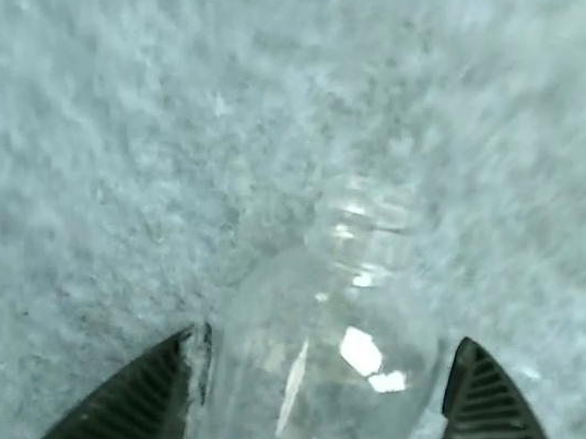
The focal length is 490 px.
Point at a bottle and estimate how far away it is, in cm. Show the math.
Location: (327, 357)
Edges: (222, 330), (435, 381)
Size in pixels = √((435 − 222)² + (381 − 330)²) = 219 px
Physical size ≈ 5.1 cm
Depth = focal length × physical size / size in pixels = 490 × 5.1 / 219 = 11.4 cm
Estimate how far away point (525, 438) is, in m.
0.085
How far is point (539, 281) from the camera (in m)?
0.112
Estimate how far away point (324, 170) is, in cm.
10.3
